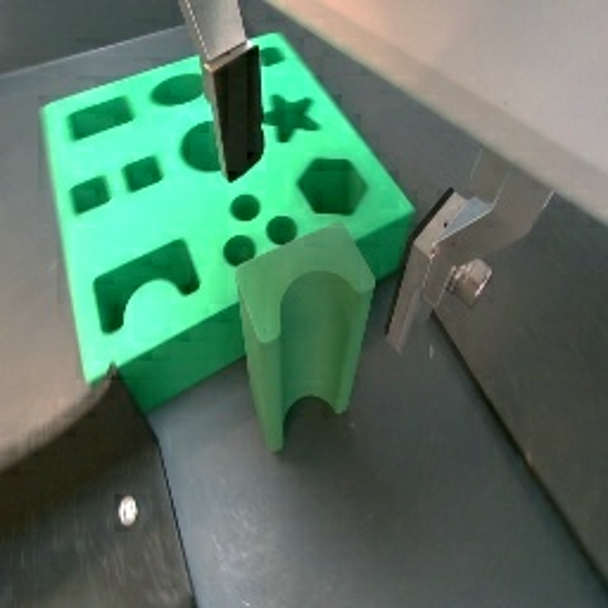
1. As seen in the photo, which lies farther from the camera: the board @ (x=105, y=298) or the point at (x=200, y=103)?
the point at (x=200, y=103)
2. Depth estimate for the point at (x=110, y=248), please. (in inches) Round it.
10 in
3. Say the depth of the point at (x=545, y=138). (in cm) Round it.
6 cm
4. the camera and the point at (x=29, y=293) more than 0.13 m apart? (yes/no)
yes
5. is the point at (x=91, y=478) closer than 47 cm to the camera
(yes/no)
yes
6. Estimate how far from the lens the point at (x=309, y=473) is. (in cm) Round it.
23 cm
